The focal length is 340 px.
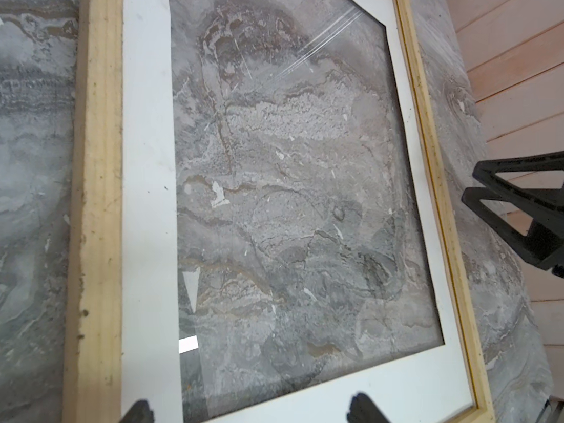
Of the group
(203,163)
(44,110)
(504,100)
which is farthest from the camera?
(504,100)

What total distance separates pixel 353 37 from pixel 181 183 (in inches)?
9.88

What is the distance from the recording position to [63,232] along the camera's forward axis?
0.130m

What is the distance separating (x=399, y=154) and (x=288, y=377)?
23.8 centimetres

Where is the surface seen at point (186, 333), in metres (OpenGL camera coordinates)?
(-0.045, -0.053, -0.156)

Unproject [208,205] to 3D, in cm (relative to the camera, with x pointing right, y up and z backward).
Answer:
(-4.0, 0.3, -18.1)

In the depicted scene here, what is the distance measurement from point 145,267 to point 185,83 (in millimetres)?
99

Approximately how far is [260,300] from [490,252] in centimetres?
39.0

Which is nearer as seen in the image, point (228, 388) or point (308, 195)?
point (228, 388)

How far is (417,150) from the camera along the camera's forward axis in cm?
36.7

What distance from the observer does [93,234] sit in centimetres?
12.0

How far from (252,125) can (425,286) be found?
0.701 feet

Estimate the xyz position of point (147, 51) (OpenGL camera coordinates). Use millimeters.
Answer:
(-71, 78, -176)

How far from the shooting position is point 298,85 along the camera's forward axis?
0.262m

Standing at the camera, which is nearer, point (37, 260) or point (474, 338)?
point (37, 260)

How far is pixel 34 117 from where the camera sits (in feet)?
0.435

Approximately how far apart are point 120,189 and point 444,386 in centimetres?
29.8

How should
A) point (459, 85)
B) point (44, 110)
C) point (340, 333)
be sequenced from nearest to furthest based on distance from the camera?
1. point (44, 110)
2. point (340, 333)
3. point (459, 85)

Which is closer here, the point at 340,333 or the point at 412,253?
the point at 340,333

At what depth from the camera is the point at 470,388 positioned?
323 mm

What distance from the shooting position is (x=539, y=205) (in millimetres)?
276

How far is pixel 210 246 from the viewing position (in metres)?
0.176

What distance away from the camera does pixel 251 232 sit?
0.648 feet
